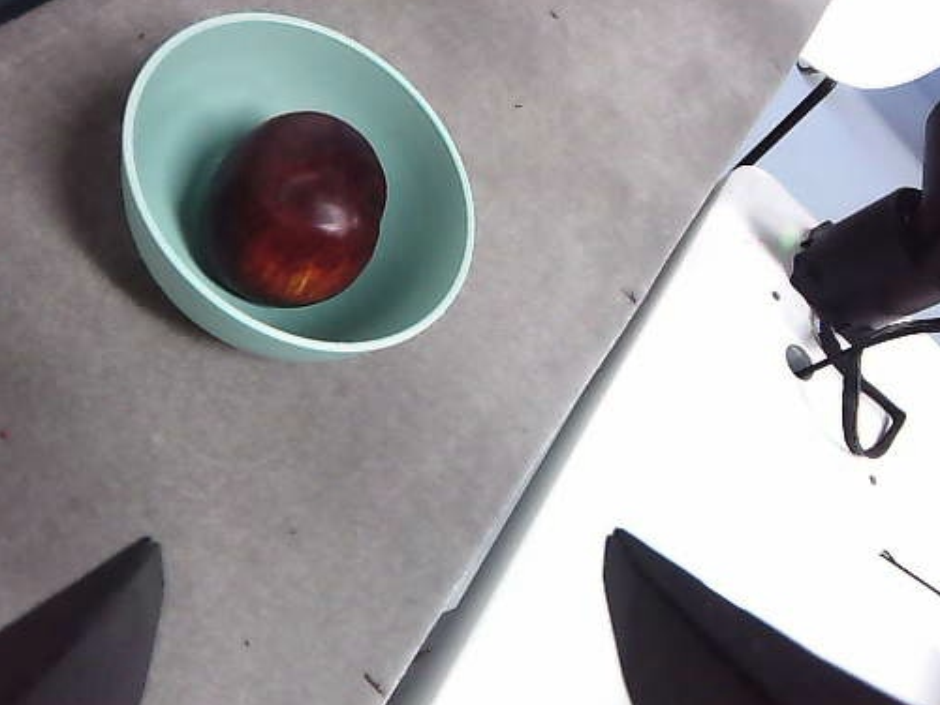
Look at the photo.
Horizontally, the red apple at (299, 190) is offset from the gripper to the left.
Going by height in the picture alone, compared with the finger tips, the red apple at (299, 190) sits higher.
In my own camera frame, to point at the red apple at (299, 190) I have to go up.
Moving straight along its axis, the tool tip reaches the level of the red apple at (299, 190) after 6 inches.
